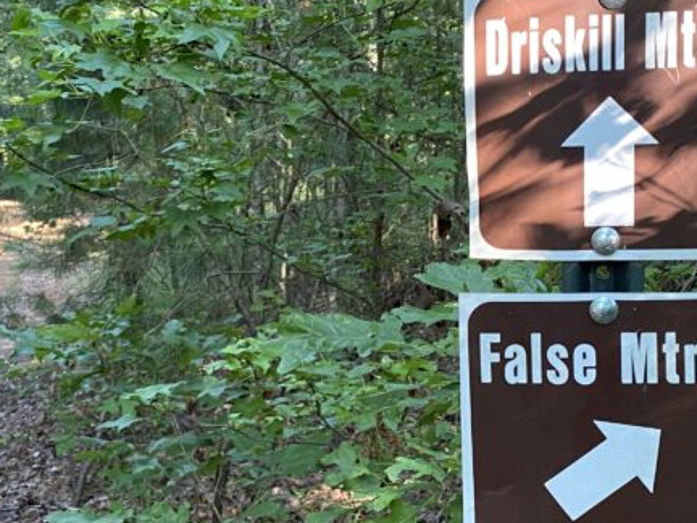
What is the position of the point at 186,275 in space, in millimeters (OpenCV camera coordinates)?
(-1198, 99, 7306)

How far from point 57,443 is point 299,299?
9.22 feet

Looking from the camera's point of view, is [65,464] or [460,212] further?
[65,464]

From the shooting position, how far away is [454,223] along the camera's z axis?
3945mm

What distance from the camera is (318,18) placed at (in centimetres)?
420

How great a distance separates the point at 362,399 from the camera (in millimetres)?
2511

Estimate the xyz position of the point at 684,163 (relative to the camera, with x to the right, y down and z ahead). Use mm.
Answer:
(508, -148, 1499)

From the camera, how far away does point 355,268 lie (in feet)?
19.2

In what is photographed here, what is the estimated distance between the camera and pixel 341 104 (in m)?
4.43

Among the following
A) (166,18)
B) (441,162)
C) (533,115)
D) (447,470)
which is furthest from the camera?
(441,162)

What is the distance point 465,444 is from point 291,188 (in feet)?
11.5

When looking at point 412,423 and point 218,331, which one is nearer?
point 412,423

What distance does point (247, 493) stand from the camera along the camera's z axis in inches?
255

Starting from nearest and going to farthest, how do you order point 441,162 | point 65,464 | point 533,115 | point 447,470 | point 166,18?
point 533,115 < point 447,470 < point 166,18 < point 441,162 < point 65,464

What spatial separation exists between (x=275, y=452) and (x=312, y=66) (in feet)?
5.79

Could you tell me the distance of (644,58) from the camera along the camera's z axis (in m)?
1.51

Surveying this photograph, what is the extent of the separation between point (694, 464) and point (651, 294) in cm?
26

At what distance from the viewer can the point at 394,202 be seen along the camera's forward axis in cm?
487

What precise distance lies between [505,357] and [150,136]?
244 inches

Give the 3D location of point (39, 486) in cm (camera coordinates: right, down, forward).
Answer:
(-299, 218, 961)

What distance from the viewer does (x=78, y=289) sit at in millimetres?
11365

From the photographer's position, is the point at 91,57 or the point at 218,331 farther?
the point at 218,331

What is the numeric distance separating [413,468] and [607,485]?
76 centimetres
